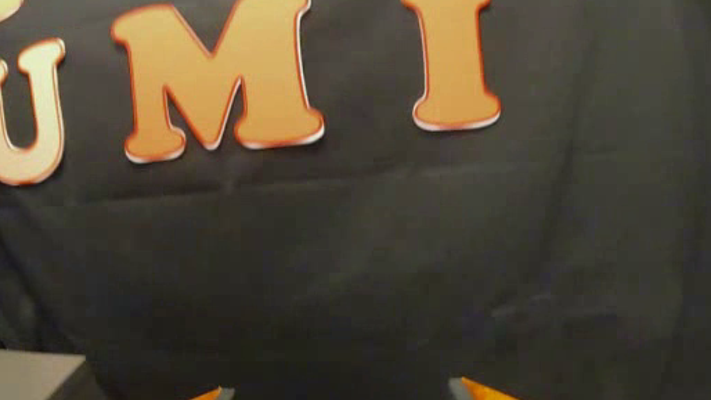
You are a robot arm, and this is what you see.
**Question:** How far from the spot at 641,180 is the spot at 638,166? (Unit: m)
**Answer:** About 0.034 meters

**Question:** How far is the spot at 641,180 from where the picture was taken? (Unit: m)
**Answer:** About 0.788 meters

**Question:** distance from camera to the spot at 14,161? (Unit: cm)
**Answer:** About 73.5 centimeters

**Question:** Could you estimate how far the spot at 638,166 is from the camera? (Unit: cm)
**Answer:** About 78.3 centimeters

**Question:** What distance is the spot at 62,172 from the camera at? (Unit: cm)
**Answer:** About 74.8 centimeters

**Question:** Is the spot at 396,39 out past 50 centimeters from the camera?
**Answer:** Yes

